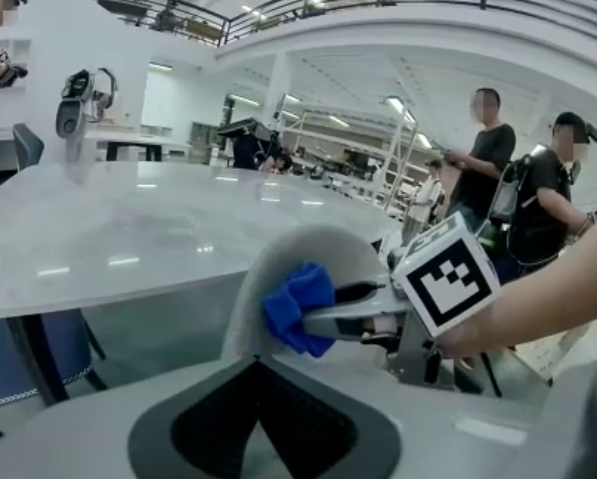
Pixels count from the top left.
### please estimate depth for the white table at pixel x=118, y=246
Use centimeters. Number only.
19.5

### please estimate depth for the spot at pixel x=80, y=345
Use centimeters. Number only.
29.5

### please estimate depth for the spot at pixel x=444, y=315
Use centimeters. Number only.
16.0

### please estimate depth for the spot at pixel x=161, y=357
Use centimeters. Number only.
73.5

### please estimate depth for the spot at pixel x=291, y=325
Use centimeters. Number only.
23.0

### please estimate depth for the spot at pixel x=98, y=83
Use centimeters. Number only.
156.7

